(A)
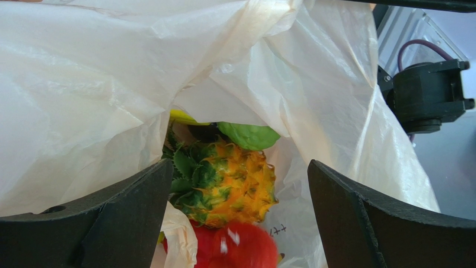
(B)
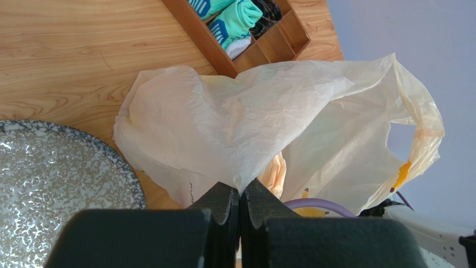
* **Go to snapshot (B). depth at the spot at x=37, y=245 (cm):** 28.0
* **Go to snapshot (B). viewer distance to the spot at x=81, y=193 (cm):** 31.1
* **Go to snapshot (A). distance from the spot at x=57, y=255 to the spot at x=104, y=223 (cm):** 1.8
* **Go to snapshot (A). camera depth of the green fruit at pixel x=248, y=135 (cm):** 22.4
